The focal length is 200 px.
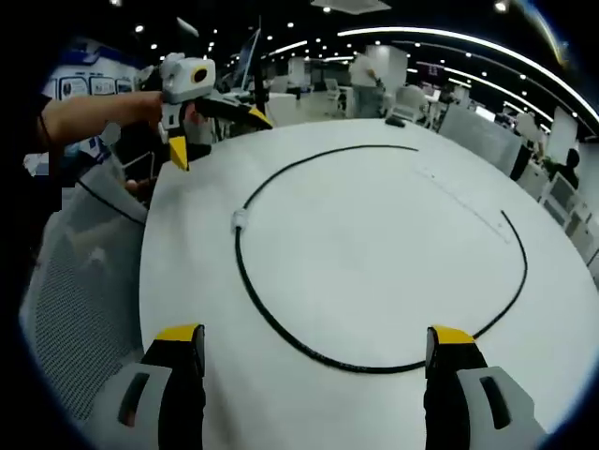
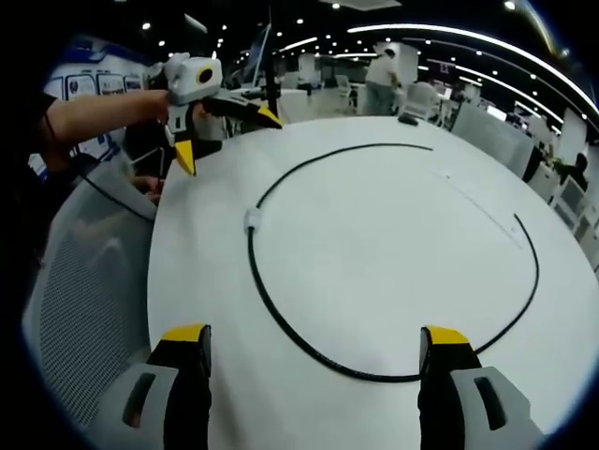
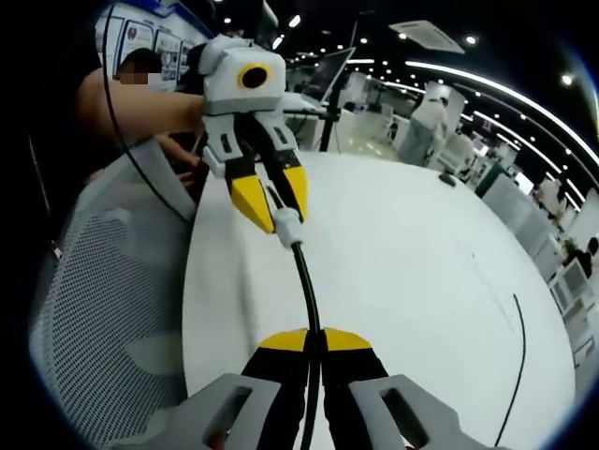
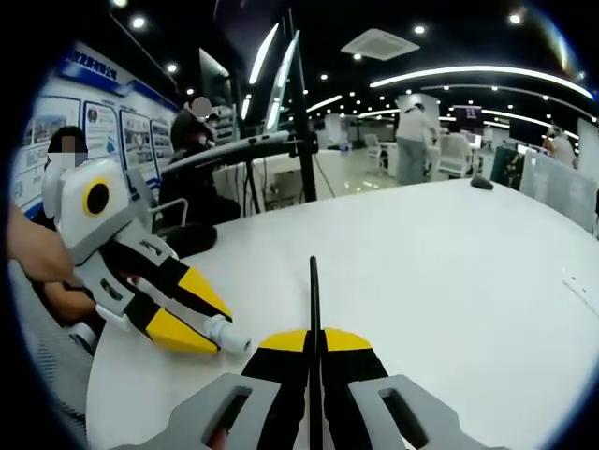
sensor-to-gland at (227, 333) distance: 4.2in
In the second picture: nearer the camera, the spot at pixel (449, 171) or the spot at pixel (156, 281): The spot at pixel (156, 281)
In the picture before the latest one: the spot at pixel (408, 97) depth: 165.2in
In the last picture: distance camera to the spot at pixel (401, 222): 11.4in
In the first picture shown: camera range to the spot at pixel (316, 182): 13.4in
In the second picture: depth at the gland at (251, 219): 10.0in
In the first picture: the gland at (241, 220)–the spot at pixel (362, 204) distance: 7.1in
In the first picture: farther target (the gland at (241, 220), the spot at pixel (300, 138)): The spot at pixel (300, 138)
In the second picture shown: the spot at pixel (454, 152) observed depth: 19.6in
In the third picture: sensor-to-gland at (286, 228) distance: 5.6in
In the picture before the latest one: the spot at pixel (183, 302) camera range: 7.9in
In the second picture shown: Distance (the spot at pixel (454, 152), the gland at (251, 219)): 26.8in
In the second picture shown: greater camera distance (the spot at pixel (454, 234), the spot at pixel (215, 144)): The spot at pixel (215, 144)
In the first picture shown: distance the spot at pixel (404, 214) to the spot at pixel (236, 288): 10.1in
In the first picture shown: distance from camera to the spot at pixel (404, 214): 10.9in
